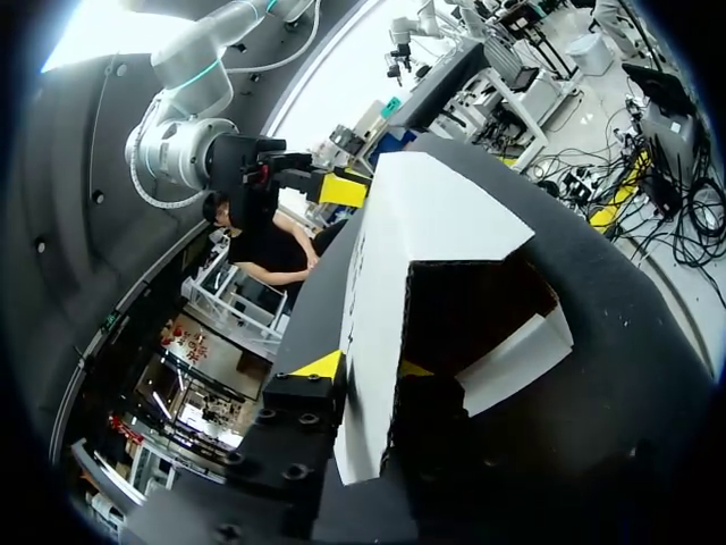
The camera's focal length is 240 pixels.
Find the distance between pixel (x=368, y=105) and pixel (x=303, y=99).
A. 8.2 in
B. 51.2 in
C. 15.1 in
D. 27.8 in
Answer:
B
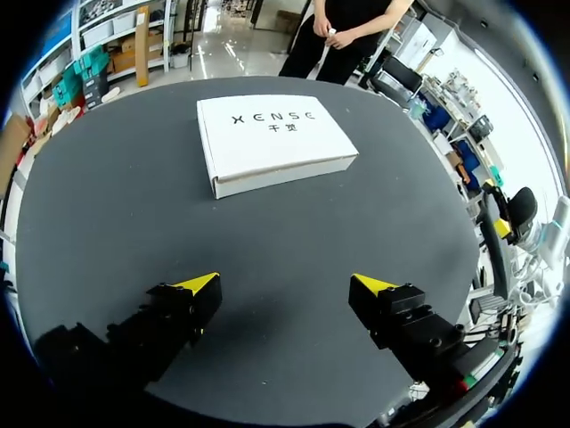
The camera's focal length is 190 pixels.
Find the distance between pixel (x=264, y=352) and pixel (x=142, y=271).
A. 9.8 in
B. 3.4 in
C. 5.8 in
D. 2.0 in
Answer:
C
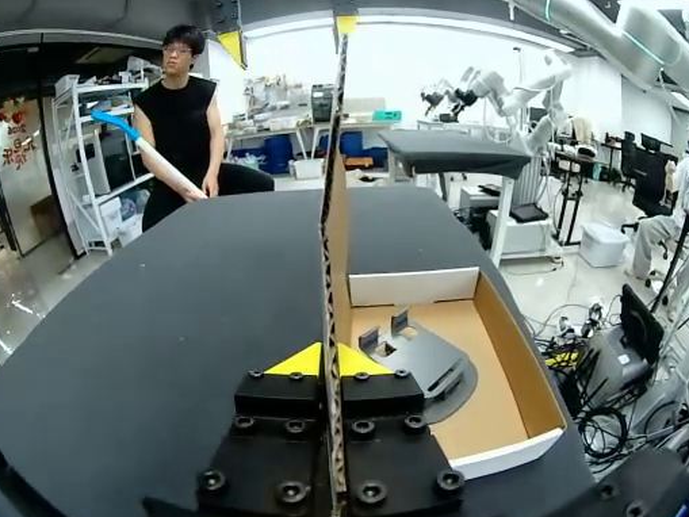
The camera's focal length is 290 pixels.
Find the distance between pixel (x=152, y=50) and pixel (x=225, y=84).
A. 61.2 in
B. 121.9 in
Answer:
A
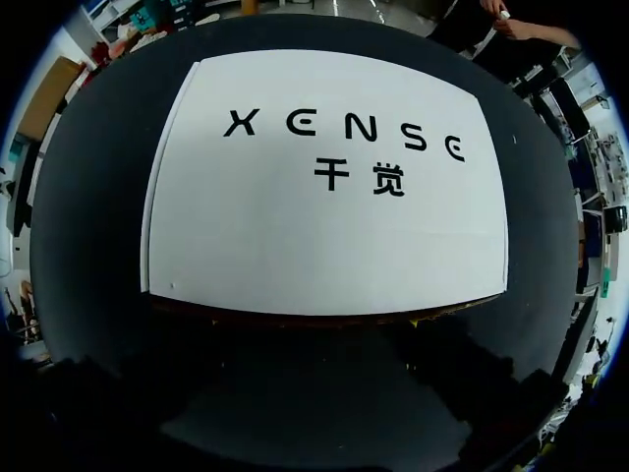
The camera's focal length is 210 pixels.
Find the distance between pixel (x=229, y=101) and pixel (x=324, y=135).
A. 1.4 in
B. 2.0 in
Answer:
B
